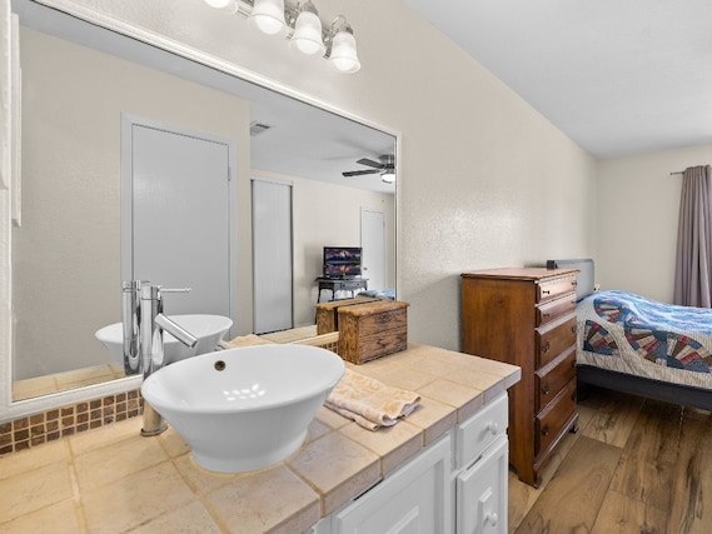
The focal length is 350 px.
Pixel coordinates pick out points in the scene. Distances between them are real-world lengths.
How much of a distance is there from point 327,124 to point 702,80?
2771mm

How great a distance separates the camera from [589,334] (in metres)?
2.60

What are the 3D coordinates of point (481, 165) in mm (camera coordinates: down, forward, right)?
(-659, 2244, 817)

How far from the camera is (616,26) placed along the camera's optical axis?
1.81 meters

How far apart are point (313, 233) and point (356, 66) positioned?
2.10 ft

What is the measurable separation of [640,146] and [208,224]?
4.74m

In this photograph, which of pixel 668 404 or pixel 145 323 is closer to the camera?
pixel 145 323

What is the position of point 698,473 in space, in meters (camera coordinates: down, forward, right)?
(1.18, 1.93, 1.97)

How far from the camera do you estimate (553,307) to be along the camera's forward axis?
1.94m

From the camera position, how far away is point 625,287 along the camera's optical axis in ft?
13.9

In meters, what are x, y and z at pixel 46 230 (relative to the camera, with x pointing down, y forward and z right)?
(-0.09, 0.87, -0.73)

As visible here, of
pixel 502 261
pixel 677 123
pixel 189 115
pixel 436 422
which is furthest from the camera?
pixel 677 123

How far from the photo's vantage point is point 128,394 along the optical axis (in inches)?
37.3

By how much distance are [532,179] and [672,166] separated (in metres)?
2.44

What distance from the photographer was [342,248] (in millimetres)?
1521

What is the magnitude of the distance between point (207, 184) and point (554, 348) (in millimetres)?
1986

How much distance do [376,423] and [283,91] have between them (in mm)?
1119

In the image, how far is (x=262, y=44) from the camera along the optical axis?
1186 mm

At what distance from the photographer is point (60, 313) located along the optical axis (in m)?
0.89

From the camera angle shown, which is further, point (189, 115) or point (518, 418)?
point (518, 418)

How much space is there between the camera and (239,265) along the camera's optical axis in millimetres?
1192

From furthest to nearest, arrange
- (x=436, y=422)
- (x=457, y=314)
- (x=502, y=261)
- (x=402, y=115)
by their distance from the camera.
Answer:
1. (x=502, y=261)
2. (x=457, y=314)
3. (x=402, y=115)
4. (x=436, y=422)

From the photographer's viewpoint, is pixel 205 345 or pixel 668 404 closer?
pixel 205 345
